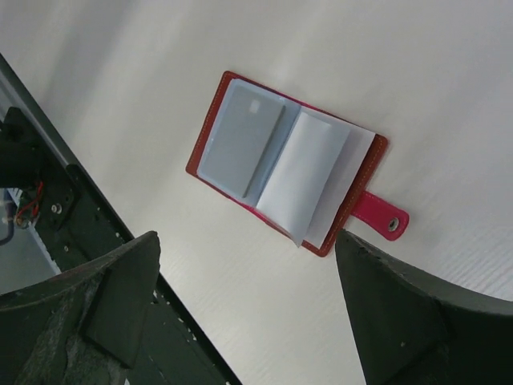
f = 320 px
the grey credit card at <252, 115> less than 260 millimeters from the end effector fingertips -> Yep.
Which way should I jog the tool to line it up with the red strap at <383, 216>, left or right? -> Right.
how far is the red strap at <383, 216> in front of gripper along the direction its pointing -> 45 millimeters.
